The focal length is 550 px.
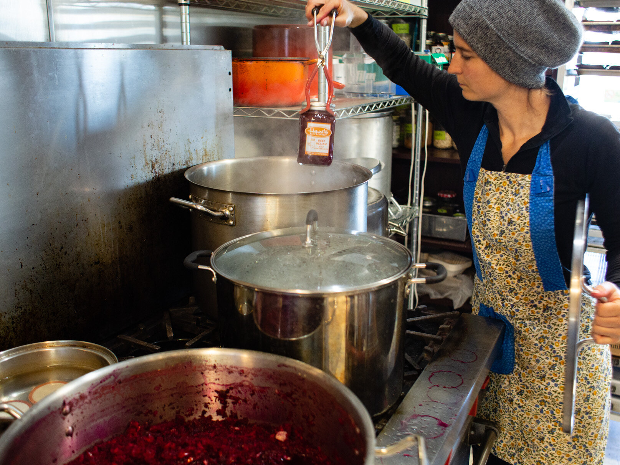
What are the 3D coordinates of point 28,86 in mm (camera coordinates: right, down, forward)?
(-547, -283, 1077)

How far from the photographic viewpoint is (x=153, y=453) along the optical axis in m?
0.79

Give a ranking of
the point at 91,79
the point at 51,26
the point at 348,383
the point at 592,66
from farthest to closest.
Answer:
the point at 592,66 → the point at 51,26 → the point at 91,79 → the point at 348,383

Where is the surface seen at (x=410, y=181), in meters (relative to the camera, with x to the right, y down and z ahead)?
(0.62, -0.31, 3.34)

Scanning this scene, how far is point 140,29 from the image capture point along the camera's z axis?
179cm

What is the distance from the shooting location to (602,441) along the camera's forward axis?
1.45 metres

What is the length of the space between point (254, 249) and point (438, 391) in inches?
17.2

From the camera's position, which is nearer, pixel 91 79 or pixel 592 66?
pixel 91 79

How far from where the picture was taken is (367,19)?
58.0 inches

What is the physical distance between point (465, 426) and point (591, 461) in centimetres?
63

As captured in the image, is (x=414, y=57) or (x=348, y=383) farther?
(x=414, y=57)

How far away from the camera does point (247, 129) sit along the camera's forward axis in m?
2.13

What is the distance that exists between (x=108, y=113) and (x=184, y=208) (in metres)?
0.34

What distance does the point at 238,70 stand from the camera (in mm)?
1934

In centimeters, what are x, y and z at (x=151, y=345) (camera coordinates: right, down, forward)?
(-33, 24, 117)

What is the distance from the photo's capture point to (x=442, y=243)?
3310mm

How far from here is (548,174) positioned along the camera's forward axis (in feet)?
4.14

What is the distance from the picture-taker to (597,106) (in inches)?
194

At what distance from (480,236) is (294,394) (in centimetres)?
78

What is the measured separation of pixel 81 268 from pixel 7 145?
0.32 m

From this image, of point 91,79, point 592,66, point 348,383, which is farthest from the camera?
point 592,66

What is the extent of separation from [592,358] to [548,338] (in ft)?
0.39
